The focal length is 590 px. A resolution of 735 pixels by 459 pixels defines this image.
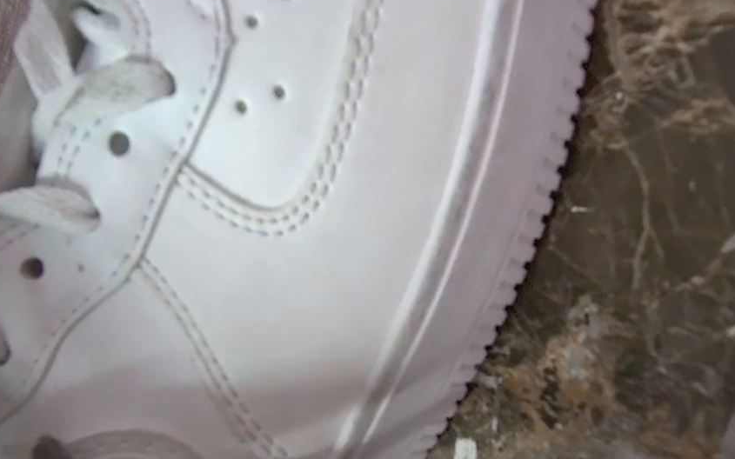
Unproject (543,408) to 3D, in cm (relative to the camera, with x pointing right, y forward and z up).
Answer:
(3.7, 11.6, -3.5)

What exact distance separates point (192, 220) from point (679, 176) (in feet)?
0.289

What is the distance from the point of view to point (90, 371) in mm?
108

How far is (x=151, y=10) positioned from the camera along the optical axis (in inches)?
4.23

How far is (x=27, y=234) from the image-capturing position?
11.1 cm

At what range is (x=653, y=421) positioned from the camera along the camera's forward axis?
0.324 ft

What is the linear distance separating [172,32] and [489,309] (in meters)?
0.074

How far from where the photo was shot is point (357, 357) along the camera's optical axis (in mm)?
112

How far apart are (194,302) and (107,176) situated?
0.080 ft

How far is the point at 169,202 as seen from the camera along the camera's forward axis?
0.359ft

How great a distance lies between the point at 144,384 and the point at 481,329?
0.214ft

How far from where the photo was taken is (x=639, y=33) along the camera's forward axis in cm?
11.4

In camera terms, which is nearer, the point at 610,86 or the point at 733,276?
the point at 733,276

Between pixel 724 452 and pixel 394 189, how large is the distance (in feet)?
0.236

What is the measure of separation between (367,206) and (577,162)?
46 mm

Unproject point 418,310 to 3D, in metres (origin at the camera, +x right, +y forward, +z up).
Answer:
(0.010, 0.111, -0.015)

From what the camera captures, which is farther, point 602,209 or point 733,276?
point 602,209

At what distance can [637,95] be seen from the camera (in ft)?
0.367

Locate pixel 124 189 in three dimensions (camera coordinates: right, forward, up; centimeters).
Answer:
(-4.1, 10.9, 0.5)

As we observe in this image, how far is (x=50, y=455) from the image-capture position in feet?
0.336
